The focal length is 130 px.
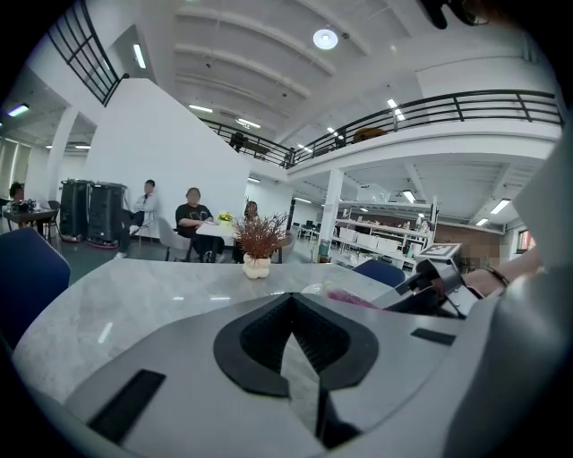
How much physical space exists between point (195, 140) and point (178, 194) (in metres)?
1.230

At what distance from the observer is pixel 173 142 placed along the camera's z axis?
6.595 feet

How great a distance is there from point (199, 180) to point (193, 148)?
0.716 metres

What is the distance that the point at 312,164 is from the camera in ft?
12.160

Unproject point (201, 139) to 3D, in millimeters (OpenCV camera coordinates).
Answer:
(-1907, -1952, 2356)

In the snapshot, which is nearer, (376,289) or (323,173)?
(376,289)

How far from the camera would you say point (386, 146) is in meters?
2.031

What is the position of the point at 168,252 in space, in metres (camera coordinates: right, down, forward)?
(-1.445, 0.291, 1.304)

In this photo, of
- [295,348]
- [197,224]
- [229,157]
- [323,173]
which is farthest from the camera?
[323,173]

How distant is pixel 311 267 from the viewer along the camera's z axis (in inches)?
30.78

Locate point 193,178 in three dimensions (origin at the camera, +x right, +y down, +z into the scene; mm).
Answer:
(-1990, -1056, 2404)

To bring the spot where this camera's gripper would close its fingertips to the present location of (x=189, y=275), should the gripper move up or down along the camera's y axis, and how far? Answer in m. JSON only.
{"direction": "down", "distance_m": 0.114}

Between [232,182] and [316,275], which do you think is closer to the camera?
[316,275]

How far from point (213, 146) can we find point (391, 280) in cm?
368.0

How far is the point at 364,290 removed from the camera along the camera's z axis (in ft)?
1.840

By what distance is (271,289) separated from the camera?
17.99 inches

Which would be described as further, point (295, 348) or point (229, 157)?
point (229, 157)

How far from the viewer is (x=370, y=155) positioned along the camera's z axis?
2333 millimetres

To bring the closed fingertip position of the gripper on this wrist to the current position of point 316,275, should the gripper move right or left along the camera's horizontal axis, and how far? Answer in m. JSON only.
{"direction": "right", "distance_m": 0.133}

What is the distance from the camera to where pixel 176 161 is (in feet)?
7.007

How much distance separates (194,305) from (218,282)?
0.142 metres

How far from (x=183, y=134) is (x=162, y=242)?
254.8 cm

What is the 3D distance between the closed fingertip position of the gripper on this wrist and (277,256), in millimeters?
1692

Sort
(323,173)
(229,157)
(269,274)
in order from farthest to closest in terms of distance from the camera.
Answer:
(323,173) → (229,157) → (269,274)

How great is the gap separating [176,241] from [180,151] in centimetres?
231.2

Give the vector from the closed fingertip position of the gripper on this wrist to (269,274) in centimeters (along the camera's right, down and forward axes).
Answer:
(-9.5, 14.7, 46.4)

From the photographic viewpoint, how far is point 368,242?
96.32 inches
